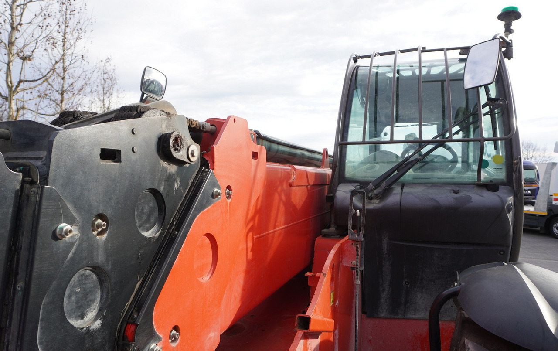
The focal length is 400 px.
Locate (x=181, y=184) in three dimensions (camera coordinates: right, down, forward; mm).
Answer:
(-412, 39, 1689)

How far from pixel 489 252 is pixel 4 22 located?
11.1 meters

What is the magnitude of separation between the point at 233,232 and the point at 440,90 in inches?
73.7

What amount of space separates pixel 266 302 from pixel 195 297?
1543mm

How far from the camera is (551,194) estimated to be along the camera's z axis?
13.5 m

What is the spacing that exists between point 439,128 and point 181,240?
1.99 metres

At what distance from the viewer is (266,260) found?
2.35m

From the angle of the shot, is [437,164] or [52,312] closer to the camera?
[52,312]

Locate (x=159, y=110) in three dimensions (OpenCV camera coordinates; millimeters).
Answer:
(-502, -275, 1685)

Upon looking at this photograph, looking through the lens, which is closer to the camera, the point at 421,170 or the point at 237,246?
the point at 237,246

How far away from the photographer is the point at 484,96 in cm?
275

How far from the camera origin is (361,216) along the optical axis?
2.24 m

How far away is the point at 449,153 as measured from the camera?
8.87ft

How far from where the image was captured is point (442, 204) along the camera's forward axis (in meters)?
2.44

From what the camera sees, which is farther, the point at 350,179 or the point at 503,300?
the point at 350,179

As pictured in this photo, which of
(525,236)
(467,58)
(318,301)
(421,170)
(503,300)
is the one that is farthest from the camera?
(525,236)

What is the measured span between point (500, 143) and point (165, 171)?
2.20 metres

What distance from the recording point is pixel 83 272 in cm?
128

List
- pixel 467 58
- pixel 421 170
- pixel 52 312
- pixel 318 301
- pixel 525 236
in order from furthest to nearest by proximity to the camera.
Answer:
pixel 525 236
pixel 421 170
pixel 467 58
pixel 318 301
pixel 52 312

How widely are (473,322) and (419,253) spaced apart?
0.79 metres

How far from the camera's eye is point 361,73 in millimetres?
3105

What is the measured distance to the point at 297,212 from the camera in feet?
9.19

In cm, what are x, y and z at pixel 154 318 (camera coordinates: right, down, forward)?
(-47, 54, 151)
